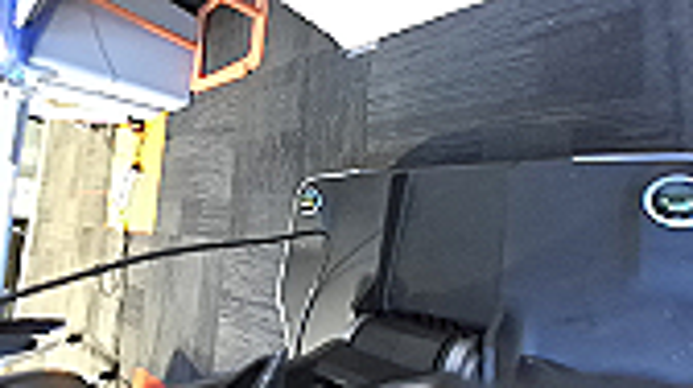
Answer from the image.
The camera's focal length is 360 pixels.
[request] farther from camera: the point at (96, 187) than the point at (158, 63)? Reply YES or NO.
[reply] YES
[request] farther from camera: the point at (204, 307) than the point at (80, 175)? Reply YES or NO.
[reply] NO
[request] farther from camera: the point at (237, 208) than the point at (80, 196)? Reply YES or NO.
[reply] NO
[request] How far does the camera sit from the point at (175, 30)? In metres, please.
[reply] 1.56 m
